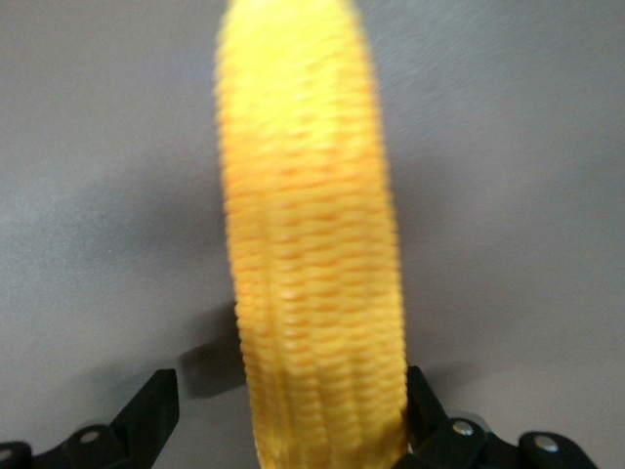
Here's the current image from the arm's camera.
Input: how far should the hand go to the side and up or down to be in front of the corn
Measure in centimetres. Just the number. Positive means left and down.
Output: (-0.9, -7.1)
